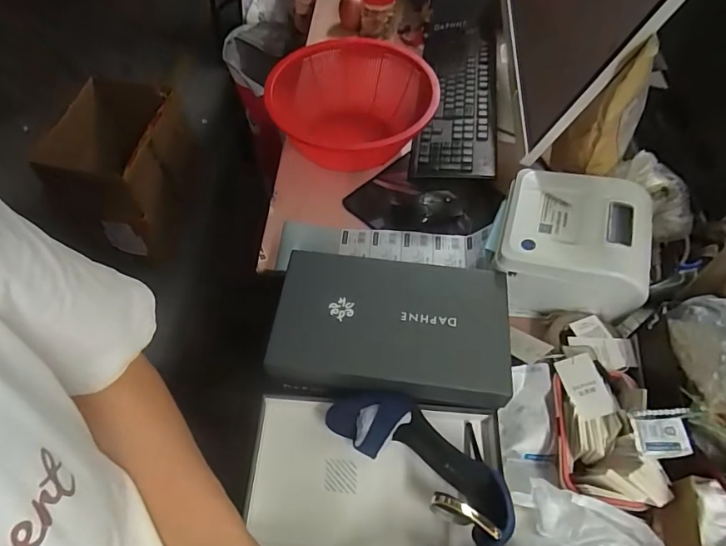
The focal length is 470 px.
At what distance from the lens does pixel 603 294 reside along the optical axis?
24.83 inches

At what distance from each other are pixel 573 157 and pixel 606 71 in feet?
0.636

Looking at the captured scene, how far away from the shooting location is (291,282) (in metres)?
0.627

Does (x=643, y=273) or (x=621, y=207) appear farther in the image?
(x=621, y=207)

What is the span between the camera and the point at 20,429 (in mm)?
195

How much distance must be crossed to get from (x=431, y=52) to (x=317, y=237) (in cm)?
55.5

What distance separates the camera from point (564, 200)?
2.212 ft

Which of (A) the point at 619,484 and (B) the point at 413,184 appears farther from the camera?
(B) the point at 413,184

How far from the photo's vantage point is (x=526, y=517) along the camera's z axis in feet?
1.698

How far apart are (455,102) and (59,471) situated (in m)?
0.935

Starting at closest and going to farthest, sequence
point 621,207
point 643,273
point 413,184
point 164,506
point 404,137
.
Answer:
point 164,506, point 643,273, point 621,207, point 404,137, point 413,184

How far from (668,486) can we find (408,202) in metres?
0.534

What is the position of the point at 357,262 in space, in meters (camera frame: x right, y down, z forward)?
(-0.010, -0.012, 0.655)

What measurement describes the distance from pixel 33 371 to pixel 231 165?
1.352 m

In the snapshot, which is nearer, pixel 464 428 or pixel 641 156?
pixel 464 428

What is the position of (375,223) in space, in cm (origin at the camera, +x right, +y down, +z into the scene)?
(1.9, -8.0, 79.9)

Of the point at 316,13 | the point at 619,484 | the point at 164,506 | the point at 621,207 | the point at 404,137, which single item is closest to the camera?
the point at 164,506

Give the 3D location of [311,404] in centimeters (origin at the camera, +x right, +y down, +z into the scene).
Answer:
(-7.0, 17.8, 61.2)

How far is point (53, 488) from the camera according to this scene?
0.197 meters

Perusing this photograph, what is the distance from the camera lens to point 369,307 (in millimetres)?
613

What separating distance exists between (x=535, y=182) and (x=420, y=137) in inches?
10.33

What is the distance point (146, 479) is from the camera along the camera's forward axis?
30.7 centimetres

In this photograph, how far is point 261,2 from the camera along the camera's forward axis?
1510 mm
